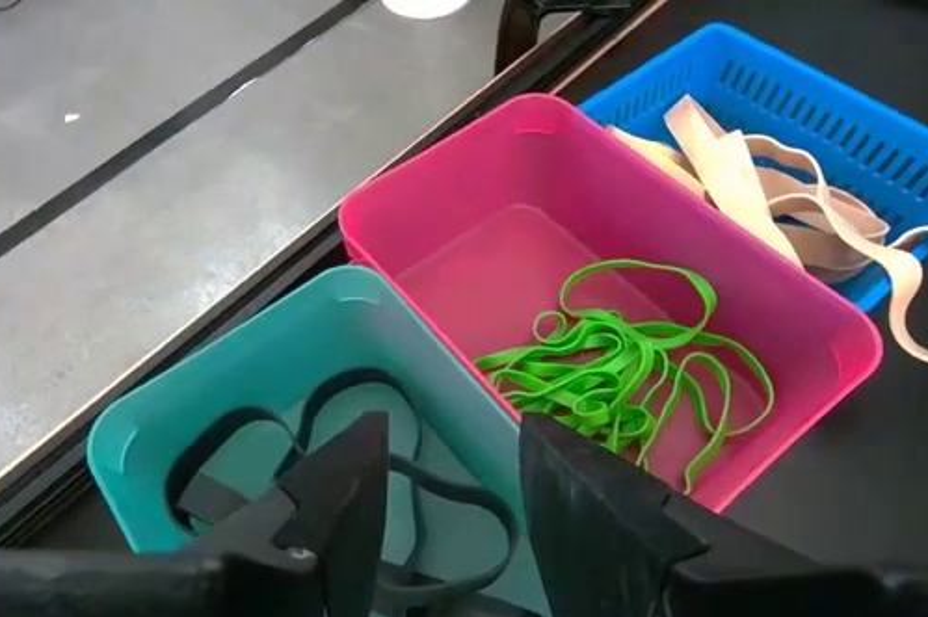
> To line the tool tip up with the pink basket seen at <530, 197>, do you move up or down in the image?
up
> To line the tool tip up with the blue basket seen at <889, 160>, do you move up or down in the image?
up
> Does the extended centerline of the gripper come within 0.03m of the teal basket seen at <344, 326>? Return a boolean.
false
> What's the approach distance from the fingertips to the blue basket seen at <889, 160> in metres? Number only.
0.201
> Relative to my gripper, is the blue basket seen at <889, 160> on the left or the right?
right
